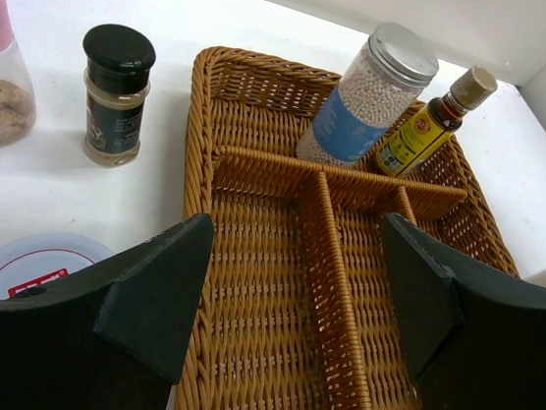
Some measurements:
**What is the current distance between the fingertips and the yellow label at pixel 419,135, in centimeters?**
24.2

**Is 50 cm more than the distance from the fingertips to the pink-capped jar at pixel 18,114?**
Yes

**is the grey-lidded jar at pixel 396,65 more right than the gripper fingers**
Yes

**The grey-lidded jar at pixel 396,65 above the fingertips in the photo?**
Yes

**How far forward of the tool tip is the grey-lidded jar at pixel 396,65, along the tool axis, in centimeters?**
15.3

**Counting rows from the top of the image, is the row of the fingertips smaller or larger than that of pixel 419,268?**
Smaller

